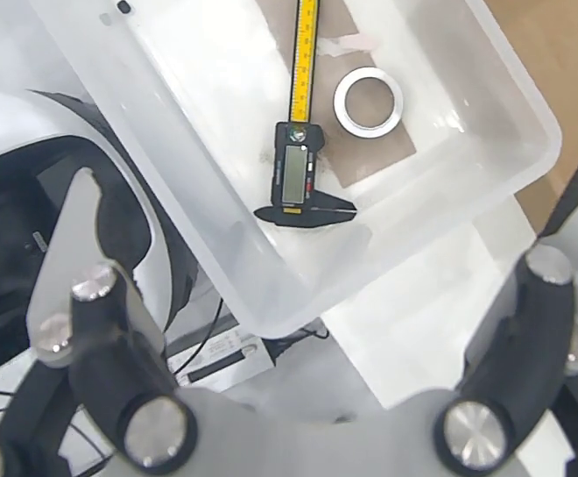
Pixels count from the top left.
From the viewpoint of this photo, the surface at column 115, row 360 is 77 mm away.
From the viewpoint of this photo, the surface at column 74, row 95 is 1006 mm away.
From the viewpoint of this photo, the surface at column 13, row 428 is 83 mm away.
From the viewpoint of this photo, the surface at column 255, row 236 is 316 mm away.
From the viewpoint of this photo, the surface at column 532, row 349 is 71 mm away.
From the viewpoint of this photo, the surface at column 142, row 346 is 84 mm away.
